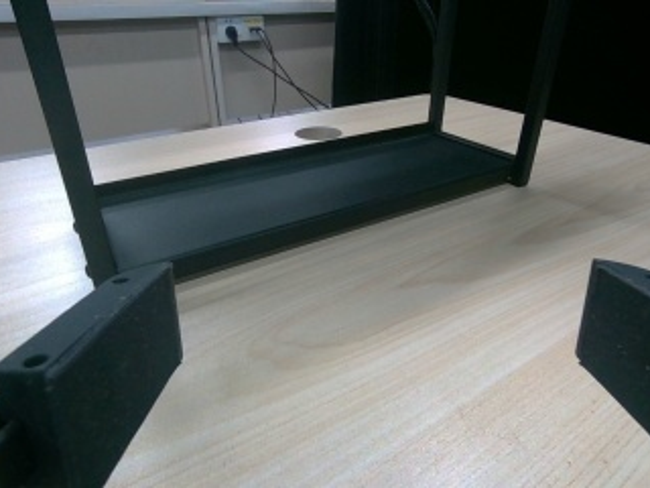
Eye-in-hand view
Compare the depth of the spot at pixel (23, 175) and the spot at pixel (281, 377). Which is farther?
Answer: The spot at pixel (23, 175) is the farther one.
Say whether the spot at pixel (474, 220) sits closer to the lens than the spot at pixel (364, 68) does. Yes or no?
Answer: yes
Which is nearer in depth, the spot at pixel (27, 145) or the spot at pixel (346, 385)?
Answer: The spot at pixel (346, 385) is nearer the lens.
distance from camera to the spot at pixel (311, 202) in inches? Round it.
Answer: 10 in.
